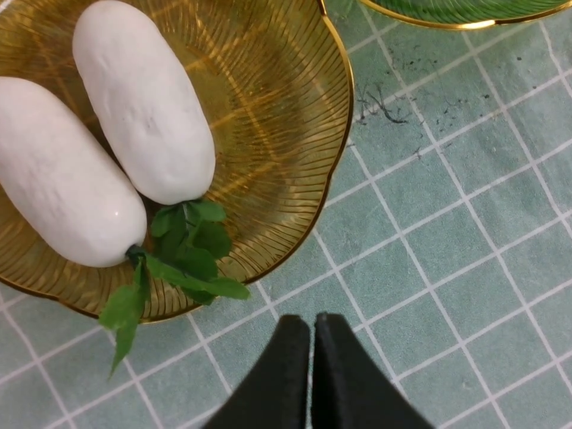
Point (179, 217) appears at a camera distance of 313 millimeters.
The camera is separated from point (552, 285) by 340 millimeters.
From where the picture was taken, point (458, 143) is about 345 millimeters away.
By my estimate, point (496, 123) is 343 millimeters from the camera.
For point (299, 386) versus point (101, 128), closer to the camera is point (299, 386).
